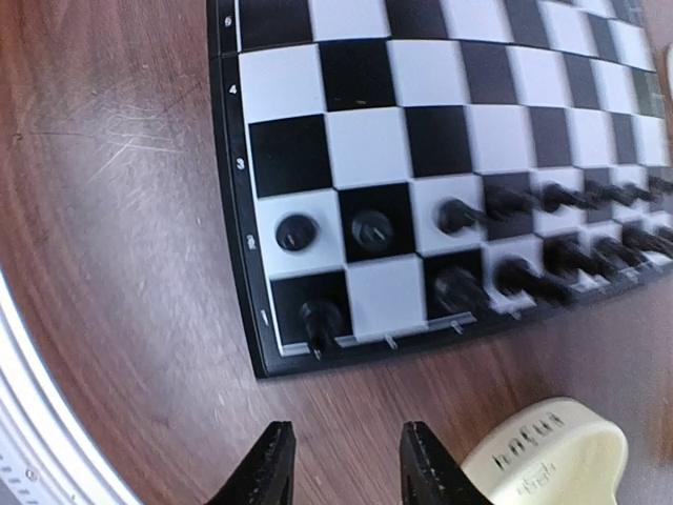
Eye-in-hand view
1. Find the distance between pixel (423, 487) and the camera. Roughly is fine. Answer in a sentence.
Pixel (423, 487) appears at a camera distance of 3 inches.
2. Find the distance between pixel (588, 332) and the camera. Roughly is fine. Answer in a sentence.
Pixel (588, 332) appears at a camera distance of 7 inches.
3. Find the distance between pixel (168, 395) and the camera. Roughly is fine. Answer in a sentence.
Pixel (168, 395) appears at a camera distance of 6 inches.
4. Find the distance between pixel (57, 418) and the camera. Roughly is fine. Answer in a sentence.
Pixel (57, 418) appears at a camera distance of 6 inches.
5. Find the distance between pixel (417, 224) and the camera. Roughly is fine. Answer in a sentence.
Pixel (417, 224) appears at a camera distance of 6 inches.
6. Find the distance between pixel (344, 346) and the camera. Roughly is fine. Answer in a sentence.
Pixel (344, 346) appears at a camera distance of 6 inches.
